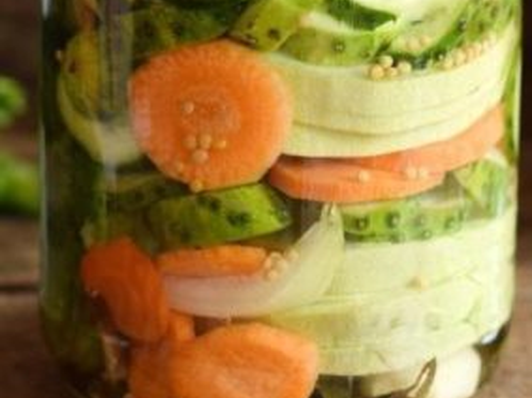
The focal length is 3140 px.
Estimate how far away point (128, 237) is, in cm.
55.6
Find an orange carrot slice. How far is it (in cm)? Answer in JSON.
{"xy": [346, 181], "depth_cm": 55.0}
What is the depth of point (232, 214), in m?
0.547
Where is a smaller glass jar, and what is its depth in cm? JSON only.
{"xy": [279, 70], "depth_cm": 54.1}
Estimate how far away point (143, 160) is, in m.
0.552
